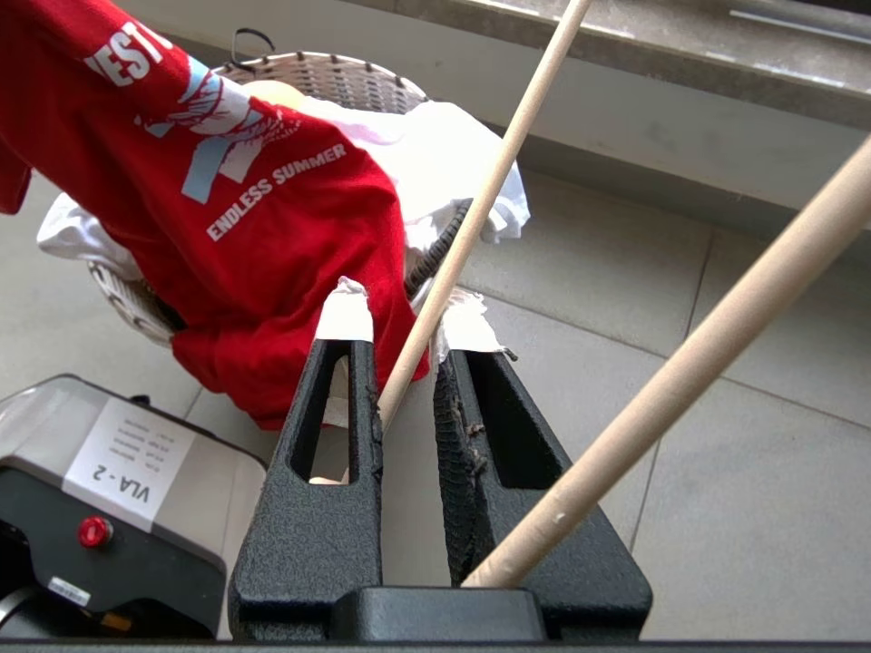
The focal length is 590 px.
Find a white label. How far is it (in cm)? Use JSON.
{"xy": [136, 445], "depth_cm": 55.7}
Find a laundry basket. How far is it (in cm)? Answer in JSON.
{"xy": [334, 78], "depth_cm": 61.0}
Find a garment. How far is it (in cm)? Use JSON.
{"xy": [229, 187], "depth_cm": 43.8}
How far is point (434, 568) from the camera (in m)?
0.710
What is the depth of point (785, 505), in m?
0.704
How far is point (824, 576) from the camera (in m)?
0.673
